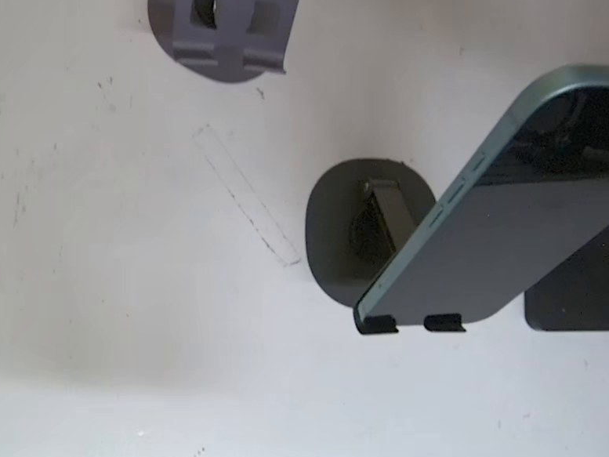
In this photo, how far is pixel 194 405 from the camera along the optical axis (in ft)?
0.91

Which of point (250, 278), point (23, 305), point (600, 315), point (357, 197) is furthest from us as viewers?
point (600, 315)

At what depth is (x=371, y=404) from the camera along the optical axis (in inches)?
12.31

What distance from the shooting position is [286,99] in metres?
0.32

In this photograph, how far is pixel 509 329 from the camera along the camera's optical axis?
34.6 cm

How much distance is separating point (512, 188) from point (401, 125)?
14.7cm

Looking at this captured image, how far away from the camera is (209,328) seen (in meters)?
0.28

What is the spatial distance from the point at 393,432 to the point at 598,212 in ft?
0.52

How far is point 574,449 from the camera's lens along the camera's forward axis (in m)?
0.35

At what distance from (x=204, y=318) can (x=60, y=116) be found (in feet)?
0.43

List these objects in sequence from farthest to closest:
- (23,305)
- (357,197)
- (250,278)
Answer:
(357,197) → (250,278) → (23,305)

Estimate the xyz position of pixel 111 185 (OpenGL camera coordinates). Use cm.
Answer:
(-10.7, 2.2, -27.5)

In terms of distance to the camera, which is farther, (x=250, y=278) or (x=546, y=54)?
(x=546, y=54)

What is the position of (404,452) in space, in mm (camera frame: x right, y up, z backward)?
(54, -122, -317)

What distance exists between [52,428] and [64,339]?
4.5 cm

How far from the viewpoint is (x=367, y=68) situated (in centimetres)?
33.4

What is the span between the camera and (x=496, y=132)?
0.586 ft

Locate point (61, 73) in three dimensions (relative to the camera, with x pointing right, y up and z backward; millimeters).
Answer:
(-135, 80, -272)

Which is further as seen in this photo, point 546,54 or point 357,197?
point 546,54

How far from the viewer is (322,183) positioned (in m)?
0.32

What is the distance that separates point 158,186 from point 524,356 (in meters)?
0.24

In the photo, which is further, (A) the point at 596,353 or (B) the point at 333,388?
(A) the point at 596,353
